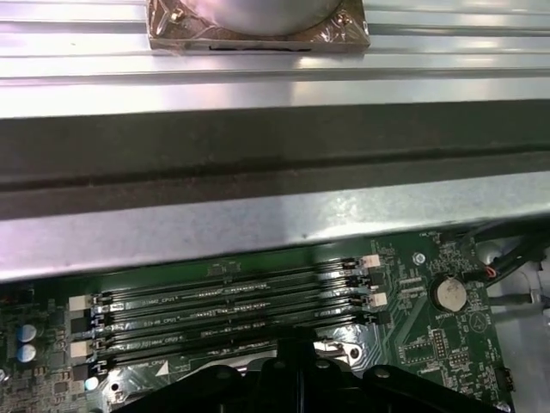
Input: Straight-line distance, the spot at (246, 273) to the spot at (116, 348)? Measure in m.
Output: Around 0.075 m, point to point.
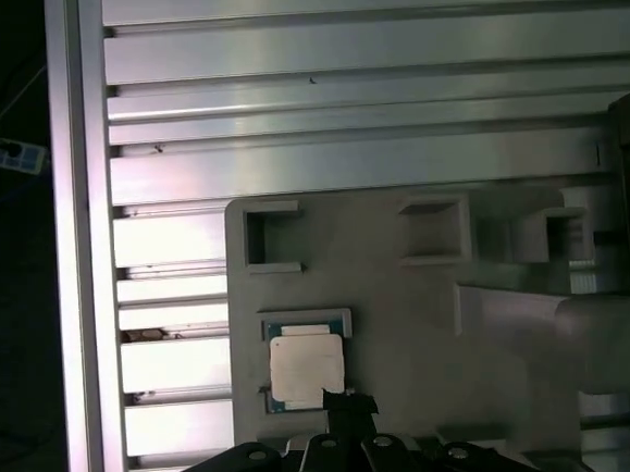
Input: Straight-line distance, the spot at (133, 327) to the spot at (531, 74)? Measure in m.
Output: Around 0.309 m, point to point.
